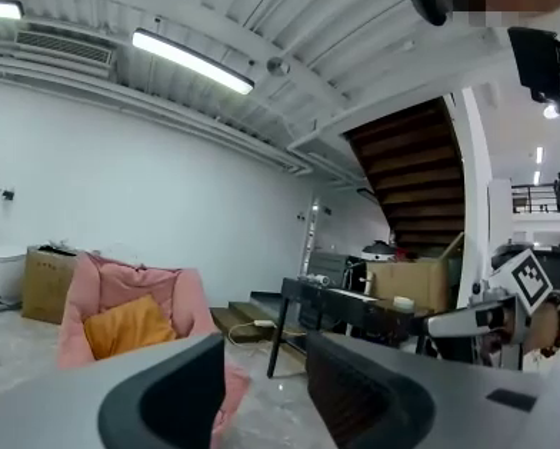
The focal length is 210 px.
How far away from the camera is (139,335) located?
2.120 ft

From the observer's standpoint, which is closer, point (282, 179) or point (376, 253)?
point (376, 253)

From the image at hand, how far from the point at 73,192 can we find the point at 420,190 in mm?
4361

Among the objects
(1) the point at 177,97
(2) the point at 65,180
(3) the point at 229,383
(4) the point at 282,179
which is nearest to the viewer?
(3) the point at 229,383

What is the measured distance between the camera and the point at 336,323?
6.211 feet

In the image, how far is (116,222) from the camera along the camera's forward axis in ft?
7.180

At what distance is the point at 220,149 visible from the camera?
3076mm

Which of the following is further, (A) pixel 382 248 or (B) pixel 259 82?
(A) pixel 382 248

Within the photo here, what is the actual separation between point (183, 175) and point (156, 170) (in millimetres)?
367

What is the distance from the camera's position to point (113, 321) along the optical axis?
0.639 m

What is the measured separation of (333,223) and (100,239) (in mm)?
3991

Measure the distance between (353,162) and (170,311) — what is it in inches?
128.35

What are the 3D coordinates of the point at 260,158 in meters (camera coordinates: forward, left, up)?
(3.313, 0.297, 1.053)

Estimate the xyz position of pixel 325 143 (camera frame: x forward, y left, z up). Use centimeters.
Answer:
(296.6, -64.9, 115.1)

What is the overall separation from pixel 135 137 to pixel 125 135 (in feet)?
0.450

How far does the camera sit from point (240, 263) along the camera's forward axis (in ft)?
10.321

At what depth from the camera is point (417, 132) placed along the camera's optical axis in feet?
6.985

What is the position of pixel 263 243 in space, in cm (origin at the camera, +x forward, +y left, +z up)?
(341.7, 26.0, -30.8)

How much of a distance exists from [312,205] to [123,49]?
145.75 inches

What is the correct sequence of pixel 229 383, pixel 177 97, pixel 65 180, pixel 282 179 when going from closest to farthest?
pixel 229 383
pixel 65 180
pixel 177 97
pixel 282 179

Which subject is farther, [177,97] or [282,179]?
[282,179]

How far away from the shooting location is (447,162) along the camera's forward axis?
2.119 m

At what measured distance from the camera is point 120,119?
2239 millimetres
